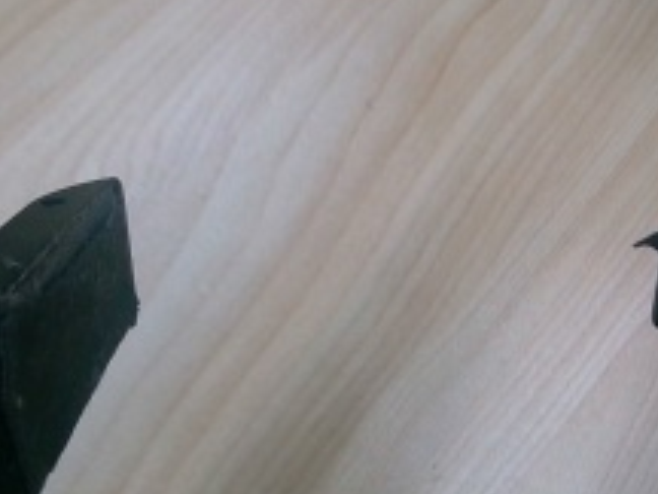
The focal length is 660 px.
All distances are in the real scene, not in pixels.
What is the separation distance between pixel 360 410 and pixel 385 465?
0.050 ft

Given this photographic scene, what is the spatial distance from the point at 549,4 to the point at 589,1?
17 millimetres

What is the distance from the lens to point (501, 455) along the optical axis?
6.90 inches

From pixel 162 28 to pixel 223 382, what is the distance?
11.8 cm

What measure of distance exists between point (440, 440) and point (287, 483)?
4.1 centimetres

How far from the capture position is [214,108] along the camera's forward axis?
8.16 inches

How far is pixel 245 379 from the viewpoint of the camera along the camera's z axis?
0.577 feet

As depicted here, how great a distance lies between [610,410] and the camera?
0.183 m

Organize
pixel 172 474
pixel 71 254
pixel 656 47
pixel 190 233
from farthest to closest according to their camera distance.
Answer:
1. pixel 656 47
2. pixel 190 233
3. pixel 172 474
4. pixel 71 254

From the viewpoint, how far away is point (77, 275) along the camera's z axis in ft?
0.275

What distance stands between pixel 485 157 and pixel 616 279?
0.055m

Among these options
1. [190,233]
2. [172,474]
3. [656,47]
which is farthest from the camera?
[656,47]

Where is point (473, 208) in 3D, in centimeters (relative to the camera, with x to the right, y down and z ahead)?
(4.5, -1.2, 20.3)

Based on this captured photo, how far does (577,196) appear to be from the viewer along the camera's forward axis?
8.26 inches

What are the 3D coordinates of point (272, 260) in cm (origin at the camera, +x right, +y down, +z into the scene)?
(-1.6, 0.4, 18.9)

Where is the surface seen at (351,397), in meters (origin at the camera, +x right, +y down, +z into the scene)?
(0.006, 0.040, 0.177)

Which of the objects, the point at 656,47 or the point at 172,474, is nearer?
the point at 172,474

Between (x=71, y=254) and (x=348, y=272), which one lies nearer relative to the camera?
(x=71, y=254)

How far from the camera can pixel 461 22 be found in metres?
0.233

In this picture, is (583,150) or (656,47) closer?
(583,150)

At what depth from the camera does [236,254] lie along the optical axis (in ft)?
0.621

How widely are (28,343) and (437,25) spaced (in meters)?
0.196

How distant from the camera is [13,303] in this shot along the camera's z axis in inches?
2.72
